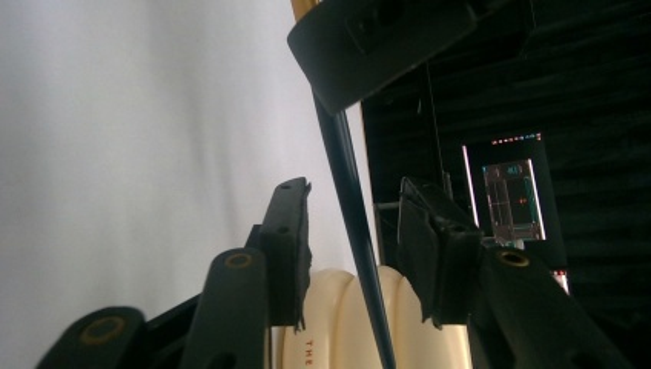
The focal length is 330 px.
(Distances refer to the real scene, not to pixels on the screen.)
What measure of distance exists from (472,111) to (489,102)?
108 mm

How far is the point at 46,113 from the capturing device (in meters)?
0.093

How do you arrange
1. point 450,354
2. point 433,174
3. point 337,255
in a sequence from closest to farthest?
point 450,354
point 337,255
point 433,174

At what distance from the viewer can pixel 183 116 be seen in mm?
143

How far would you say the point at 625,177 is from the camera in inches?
72.30

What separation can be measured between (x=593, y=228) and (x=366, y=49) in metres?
2.370

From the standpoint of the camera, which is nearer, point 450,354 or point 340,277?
point 450,354

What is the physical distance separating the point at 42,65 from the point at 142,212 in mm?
52

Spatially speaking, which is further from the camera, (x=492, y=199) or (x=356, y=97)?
(x=492, y=199)

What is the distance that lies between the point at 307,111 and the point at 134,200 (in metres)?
0.185

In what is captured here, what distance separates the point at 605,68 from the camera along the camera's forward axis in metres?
1.849

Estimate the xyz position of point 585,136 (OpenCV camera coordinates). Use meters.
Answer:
(1.480, -0.274, 1.880)

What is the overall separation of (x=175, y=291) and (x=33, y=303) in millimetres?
47

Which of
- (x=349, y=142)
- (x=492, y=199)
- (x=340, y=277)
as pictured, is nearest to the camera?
(x=349, y=142)

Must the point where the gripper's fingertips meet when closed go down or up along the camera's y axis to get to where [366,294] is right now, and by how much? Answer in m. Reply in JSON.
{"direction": "down", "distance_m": 0.025}

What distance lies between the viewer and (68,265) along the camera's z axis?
93 mm

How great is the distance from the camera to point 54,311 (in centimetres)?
8.9

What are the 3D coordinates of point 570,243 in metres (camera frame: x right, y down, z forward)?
(1.413, 0.342, 1.907)

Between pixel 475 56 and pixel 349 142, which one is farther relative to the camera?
pixel 475 56

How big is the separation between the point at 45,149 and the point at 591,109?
2414 mm

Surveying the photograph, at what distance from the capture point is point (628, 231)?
1837mm

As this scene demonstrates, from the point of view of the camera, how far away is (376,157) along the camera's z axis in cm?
209.1

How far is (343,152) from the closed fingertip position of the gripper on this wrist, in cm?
2.3

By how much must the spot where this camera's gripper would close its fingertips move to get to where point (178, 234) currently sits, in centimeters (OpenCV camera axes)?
(-6.7, 1.3, 2.0)

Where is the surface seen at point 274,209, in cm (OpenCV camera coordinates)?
(-1.3, 0.6, 8.2)

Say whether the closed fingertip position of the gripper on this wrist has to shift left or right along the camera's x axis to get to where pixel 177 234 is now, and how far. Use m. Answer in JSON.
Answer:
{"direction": "left", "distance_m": 0.067}

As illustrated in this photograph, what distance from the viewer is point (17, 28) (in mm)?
89
